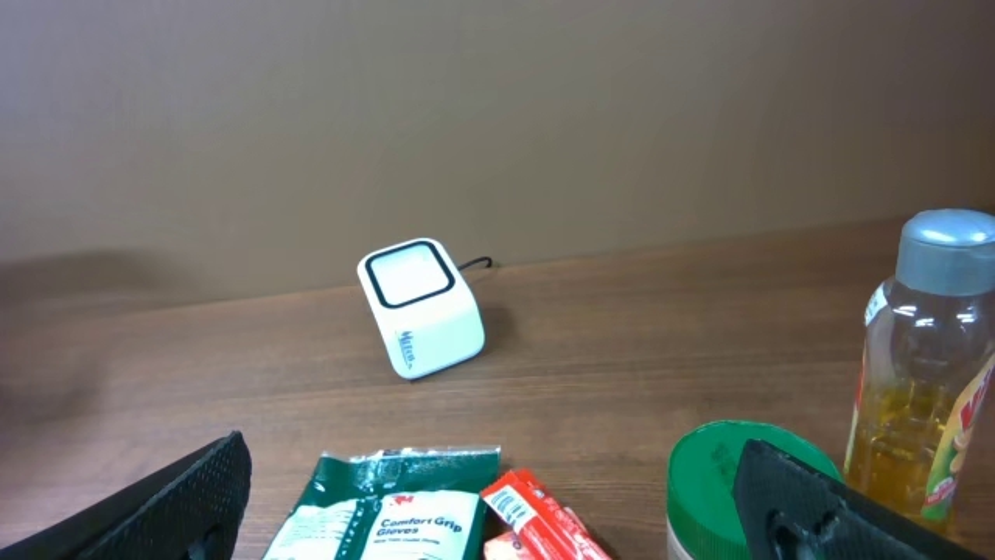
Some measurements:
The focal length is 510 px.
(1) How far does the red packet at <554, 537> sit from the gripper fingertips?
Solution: 7.2 inches
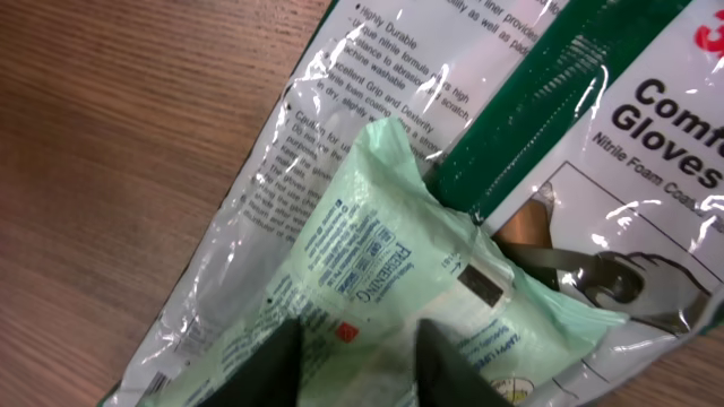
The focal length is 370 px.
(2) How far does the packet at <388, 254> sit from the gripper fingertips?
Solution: 1.0 inches
